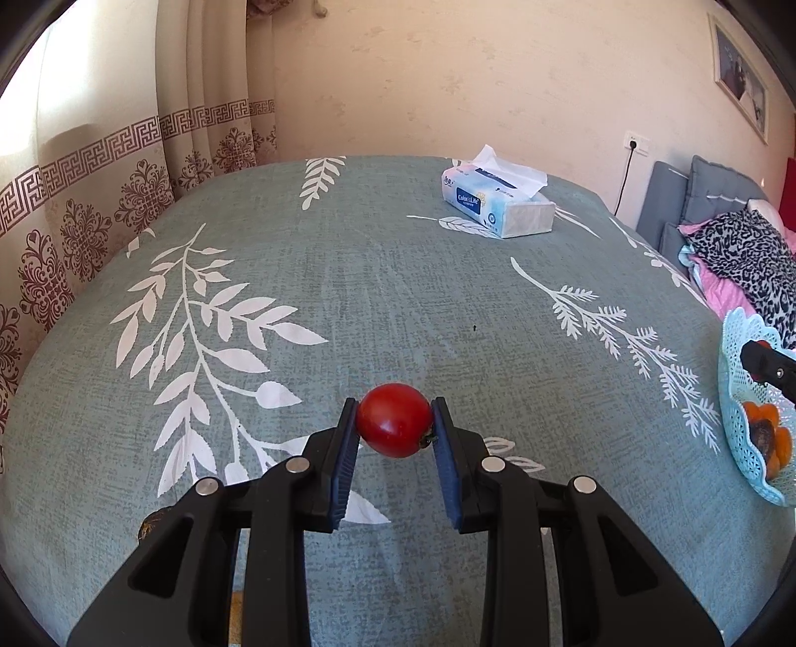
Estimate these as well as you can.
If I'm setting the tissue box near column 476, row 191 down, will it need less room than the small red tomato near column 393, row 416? no
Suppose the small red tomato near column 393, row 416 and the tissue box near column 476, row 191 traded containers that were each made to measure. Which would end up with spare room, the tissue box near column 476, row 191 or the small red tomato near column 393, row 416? the small red tomato
